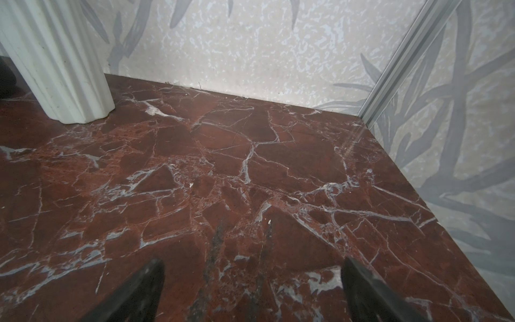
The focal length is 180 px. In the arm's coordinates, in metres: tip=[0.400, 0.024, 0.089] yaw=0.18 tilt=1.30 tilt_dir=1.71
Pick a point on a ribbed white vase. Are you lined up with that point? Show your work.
Ribbed white vase: pixel (58, 61)
Going straight down, the gripper lands at: (234, 305)
Gap right in the picture ≈ -0.221 m
Gap up in the picture ≈ 0.193 m
Picture right, in the arm's axes = (cos(yaw), sin(yaw)) = (cos(0.18), sin(0.18)) = (0.984, 0.179)
Picture up, in the arm's axes = (-sin(yaw), cos(yaw)) = (-0.179, 0.984)
Move = gap right × picture right + gap up × picture up = -0.221 × (0.984, 0.179) + 0.193 × (-0.179, 0.984) = (-0.252, 0.150) m
Goal = tip + move = (0.400, 0.024) + (-0.252, 0.150) = (0.148, 0.174) m
Distance to move = √((-0.252)² + 0.150²) = 0.293 m
Lined up (within 0.02 m)? 0.293 ≥ 0.02, so no
